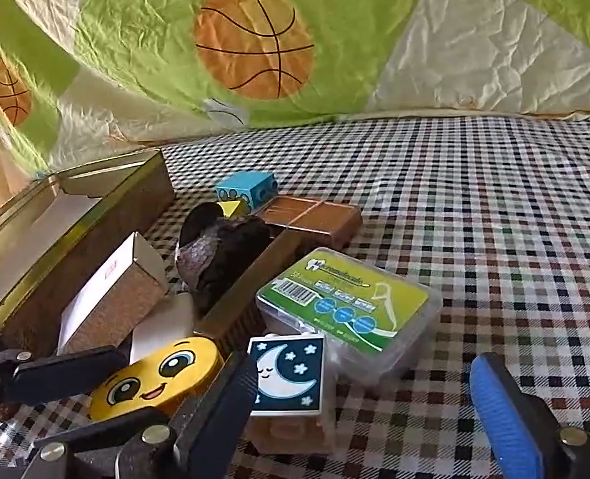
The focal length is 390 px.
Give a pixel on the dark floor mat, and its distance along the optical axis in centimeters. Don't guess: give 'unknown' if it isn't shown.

unknown

